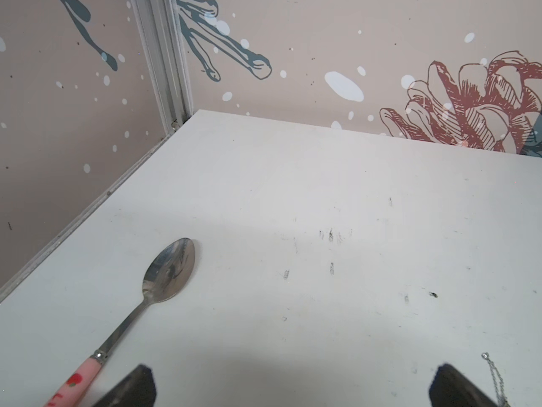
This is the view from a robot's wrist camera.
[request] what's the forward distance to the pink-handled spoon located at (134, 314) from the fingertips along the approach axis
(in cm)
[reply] 9.0 centimetres from the fingertips.
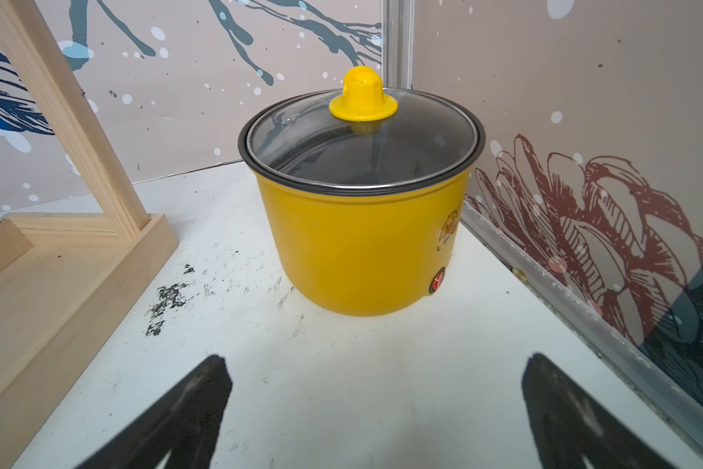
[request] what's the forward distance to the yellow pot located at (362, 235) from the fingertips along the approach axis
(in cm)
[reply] 8.6 centimetres from the fingertips.
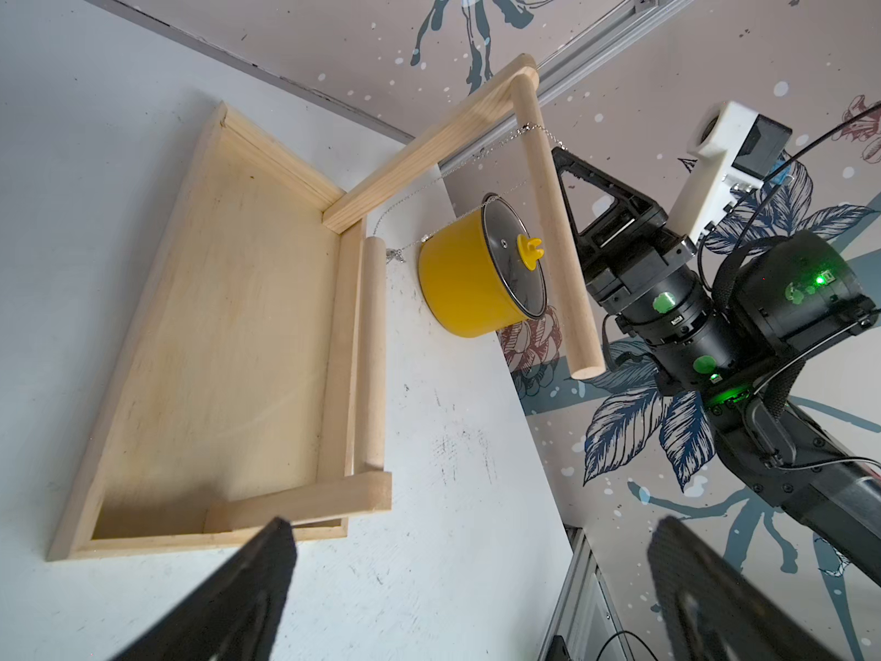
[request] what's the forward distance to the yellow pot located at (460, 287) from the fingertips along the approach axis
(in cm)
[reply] 38.0 centimetres from the fingertips.
